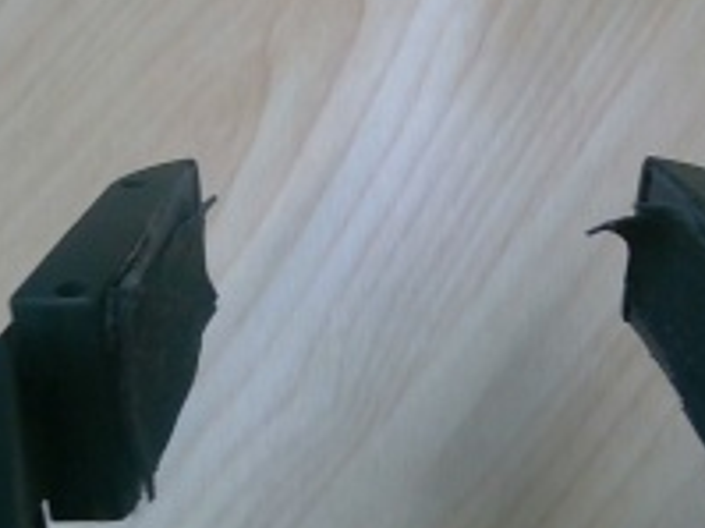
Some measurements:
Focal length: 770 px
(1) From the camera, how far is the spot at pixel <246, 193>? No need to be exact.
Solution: About 18 cm from the camera.
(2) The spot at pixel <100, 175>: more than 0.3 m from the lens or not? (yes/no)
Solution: no
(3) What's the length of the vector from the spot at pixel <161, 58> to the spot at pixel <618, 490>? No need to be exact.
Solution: My estimate is 15 cm.
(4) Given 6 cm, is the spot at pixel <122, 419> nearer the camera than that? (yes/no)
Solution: no
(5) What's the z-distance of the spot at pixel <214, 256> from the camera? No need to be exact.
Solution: The camera is 17 cm from the spot at pixel <214, 256>.
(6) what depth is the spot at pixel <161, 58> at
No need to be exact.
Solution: 20 cm, roughly.
